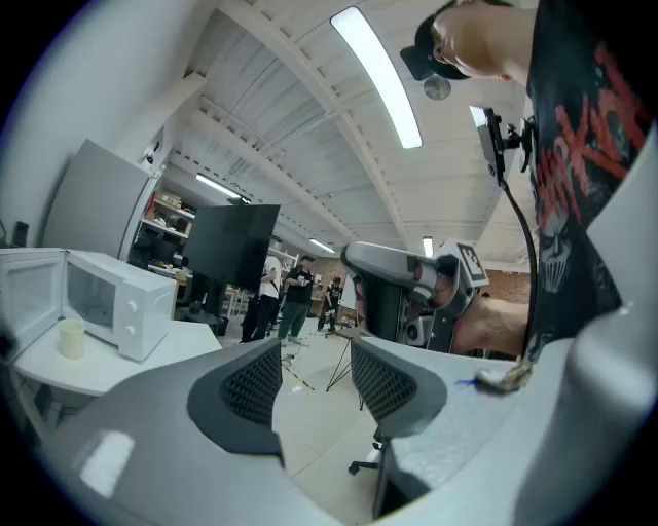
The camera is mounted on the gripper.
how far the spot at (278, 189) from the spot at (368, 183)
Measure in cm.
About 199.2 cm.
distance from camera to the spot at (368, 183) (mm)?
About 2465 mm.
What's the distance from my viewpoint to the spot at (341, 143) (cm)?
About 179.1 cm.
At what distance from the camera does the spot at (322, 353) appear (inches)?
About 105.4 in.
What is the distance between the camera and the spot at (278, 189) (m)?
About 3.208 m.
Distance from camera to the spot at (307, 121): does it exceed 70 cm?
Yes.
